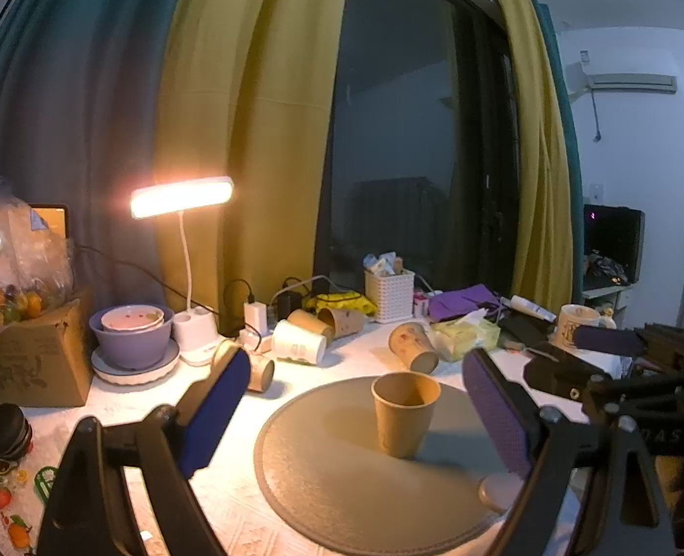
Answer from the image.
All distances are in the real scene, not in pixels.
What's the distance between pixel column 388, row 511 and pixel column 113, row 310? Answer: 534 mm.
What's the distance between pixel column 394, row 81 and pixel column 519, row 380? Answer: 1086 mm.
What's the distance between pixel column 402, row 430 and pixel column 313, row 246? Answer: 480 mm.
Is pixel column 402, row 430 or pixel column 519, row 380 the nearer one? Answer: Pixel column 402, row 430.
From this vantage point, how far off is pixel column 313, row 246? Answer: 677 mm.
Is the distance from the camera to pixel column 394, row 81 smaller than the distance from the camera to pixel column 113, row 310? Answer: No.
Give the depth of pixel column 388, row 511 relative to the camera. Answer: 214 mm.
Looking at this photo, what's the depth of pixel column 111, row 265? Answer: 452 mm.
